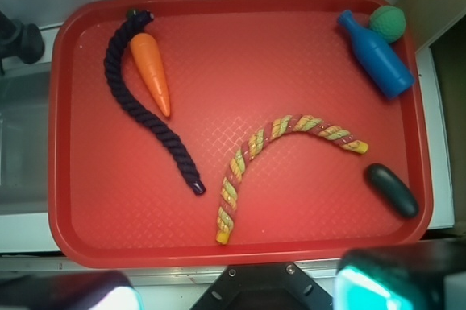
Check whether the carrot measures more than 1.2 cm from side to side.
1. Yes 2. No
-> 1.
